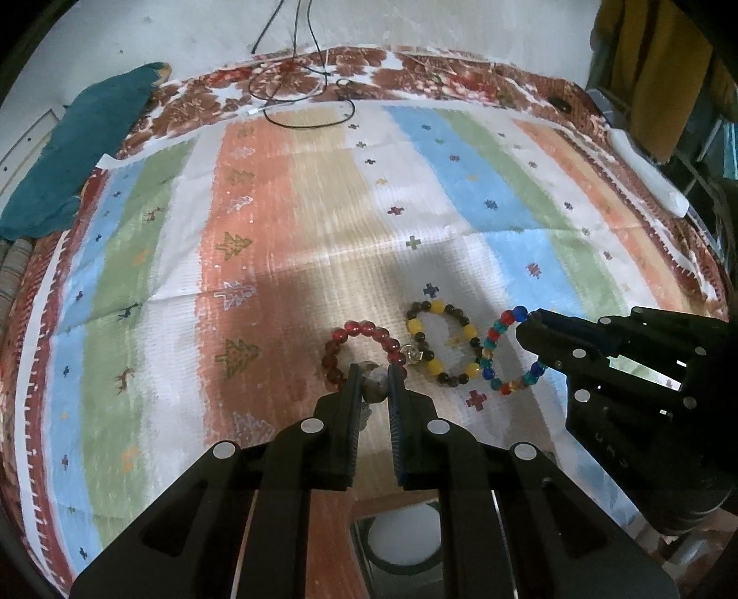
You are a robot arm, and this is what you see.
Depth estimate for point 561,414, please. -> Approx. 21 cm
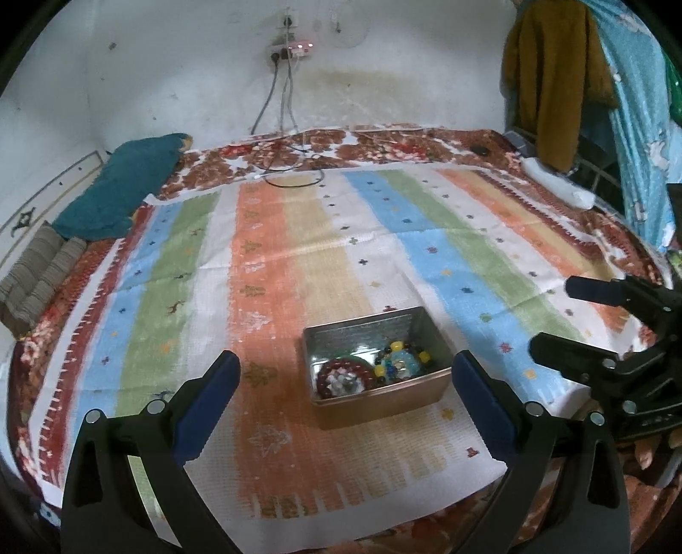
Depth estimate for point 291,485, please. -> Approx. 19 cm
